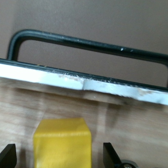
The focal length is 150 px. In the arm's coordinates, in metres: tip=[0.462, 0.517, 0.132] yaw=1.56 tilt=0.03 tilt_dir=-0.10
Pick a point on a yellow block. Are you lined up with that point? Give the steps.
Yellow block: at (62, 152)
Going straight down, the gripper lands at: (59, 145)
Offset right in the picture ≈ 0.005 m
Offset up in the picture ≈ 0.016 m (as if seen from straight overhead; perspective puts the point's pixel below the landing spot)
Picture right, in the arm's axes = (cos(yaw), sin(yaw)) = (cos(1.56), sin(1.56)) = (0.011, 1.000)
Picture up, in the arm's axes = (-sin(yaw), cos(yaw)) = (-1.000, 0.011)
Move = offset right · picture right + offset up · picture up = 0.005 · (0.011, 1.000) + 0.016 · (-1.000, 0.011) = (-0.016, 0.005) m
Goal = tip + move = (0.462, 0.517) + (-0.016, 0.005) = (0.446, 0.522) m
Distance to move = √((-0.016)² + 0.005²) = 0.017 m
Lined up (within 0.02 m)? 0.017 < 0.02, so yes
